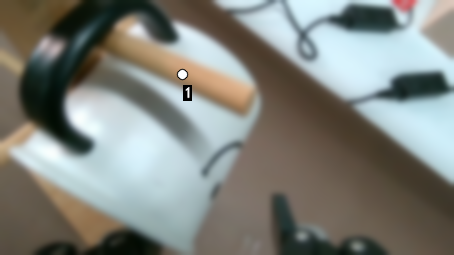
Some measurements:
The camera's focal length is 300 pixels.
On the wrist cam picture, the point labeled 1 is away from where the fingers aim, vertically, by 75mm up.
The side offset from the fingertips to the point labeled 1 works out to 6mm to the left.
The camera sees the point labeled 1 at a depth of 89mm.
